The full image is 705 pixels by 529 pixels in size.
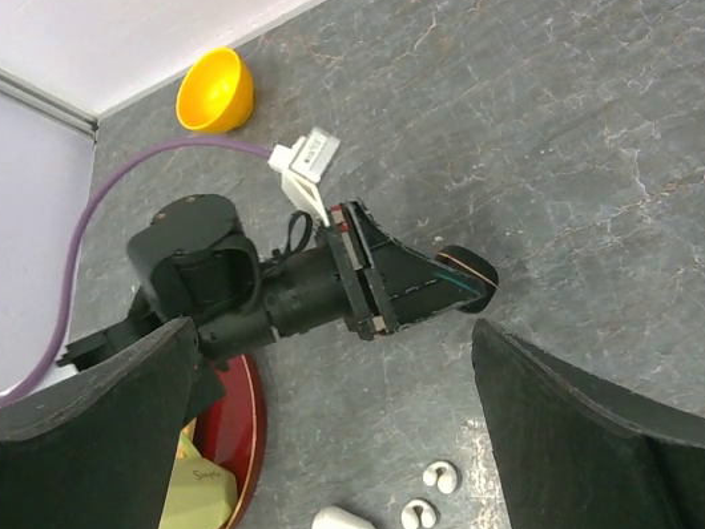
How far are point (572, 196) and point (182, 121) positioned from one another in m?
0.47

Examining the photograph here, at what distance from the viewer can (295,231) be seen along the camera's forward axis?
1.902ft

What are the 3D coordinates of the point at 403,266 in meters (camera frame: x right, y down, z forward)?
(0.037, 0.001, 0.376)

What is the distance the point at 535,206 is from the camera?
0.44 metres

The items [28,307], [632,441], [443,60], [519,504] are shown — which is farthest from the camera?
[28,307]

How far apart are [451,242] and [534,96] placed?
152mm

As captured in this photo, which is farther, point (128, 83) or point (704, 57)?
point (128, 83)

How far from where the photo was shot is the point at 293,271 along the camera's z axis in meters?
0.37

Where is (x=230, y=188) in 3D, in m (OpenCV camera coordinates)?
(-0.155, -0.098, 0.659)

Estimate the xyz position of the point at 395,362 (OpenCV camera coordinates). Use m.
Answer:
(0.039, 0.089, 0.478)

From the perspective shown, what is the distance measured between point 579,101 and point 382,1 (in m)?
0.28

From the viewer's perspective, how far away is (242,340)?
14.02 inches

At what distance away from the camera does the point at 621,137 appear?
0.42 m

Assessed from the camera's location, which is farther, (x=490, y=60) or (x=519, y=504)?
(x=490, y=60)

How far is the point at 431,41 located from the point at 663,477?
55.1cm

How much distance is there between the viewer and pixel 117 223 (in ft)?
2.55

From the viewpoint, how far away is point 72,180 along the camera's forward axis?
906mm

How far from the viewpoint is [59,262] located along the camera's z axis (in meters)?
0.86

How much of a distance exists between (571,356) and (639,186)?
0.467ft

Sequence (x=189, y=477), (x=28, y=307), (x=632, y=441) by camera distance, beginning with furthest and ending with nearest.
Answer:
(x=28, y=307), (x=189, y=477), (x=632, y=441)

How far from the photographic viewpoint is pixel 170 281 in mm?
303

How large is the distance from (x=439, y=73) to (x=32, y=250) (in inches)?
27.42

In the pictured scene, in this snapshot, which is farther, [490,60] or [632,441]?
[490,60]
